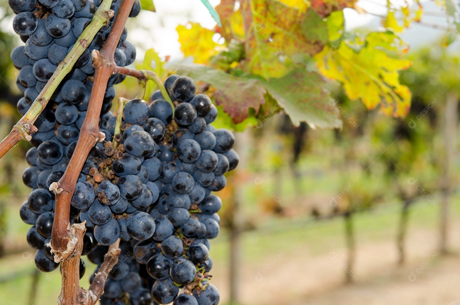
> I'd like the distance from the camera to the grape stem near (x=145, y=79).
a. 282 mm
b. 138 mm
a.
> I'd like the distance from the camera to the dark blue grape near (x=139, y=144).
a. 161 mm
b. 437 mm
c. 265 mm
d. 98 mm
c.
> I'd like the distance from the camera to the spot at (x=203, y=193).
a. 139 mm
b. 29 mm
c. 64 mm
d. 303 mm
d.
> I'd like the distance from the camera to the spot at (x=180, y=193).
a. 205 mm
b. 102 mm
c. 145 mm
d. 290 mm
d.
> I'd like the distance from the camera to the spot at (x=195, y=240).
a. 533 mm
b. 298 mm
b.
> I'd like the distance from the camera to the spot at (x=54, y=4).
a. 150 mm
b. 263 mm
b.
